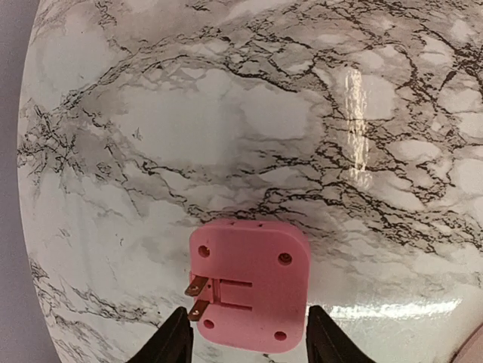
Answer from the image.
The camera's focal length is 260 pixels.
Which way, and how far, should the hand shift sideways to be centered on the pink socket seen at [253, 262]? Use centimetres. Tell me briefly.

Maybe 0.2 centimeters to the right.

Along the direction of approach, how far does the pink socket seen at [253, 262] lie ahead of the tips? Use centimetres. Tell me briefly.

Something like 1.9 centimeters.

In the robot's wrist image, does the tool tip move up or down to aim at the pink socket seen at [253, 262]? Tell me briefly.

Up, as the camera sees it.

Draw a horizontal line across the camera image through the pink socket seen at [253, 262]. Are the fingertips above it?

No.

